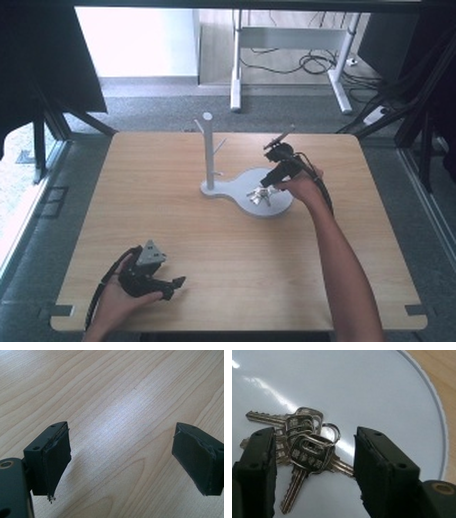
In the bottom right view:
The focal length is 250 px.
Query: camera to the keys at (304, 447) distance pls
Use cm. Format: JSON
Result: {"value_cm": 15.6}
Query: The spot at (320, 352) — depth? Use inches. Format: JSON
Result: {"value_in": 6.9}
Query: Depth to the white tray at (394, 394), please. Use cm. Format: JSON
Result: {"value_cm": 17.8}
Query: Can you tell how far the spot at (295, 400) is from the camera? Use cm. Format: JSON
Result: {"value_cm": 16.8}
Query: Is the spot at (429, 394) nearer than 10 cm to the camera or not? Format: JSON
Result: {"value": false}
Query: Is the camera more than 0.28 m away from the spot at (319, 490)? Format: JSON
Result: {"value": false}
